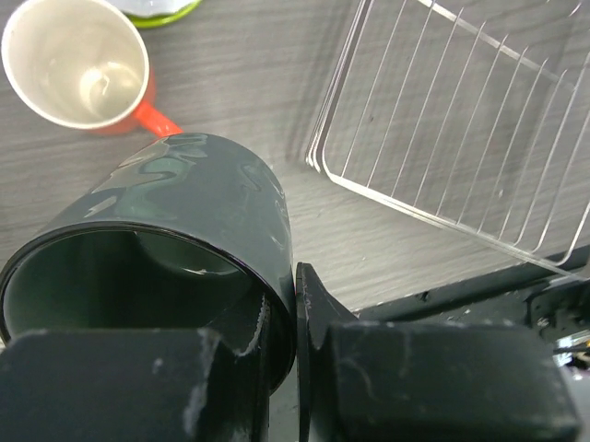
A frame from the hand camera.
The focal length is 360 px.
Operator: From the camera's point of view, is point [325, 233] more than 90 centimetres away? Write 1 for yes and 0 for no.
Robot: 0
Operator: Estimate, in the real 3D scene, the distance from point [298, 291] to point [325, 233]. In centimeters, please. No need to be exact. Don't use digits.
Robot: twenty-eight centimetres
Operator: Tell me the distance from the viewpoint to point [203, 67]. In centimeters, please. No need to be exact. Don't use digits.
Robot: thirty-three centimetres
Operator: Which is nearer to the camera, would you say: point [298, 291] or point [418, 304]?
Robot: point [298, 291]
